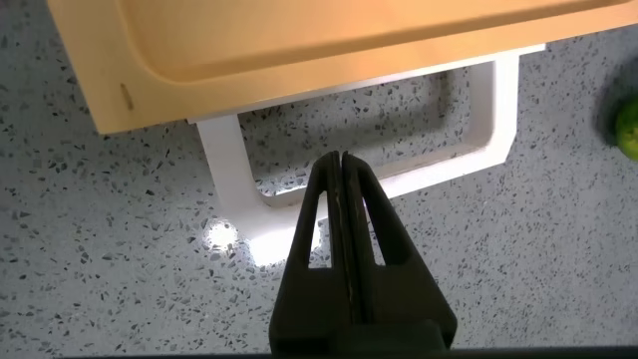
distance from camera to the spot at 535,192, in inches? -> 9.4in
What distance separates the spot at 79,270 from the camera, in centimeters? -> 15.2cm
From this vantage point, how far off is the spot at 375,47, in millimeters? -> 89mm
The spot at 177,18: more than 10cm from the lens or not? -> nope
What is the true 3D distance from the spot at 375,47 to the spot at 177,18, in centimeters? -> 5.1cm
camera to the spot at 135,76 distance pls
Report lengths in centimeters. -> 7.2cm
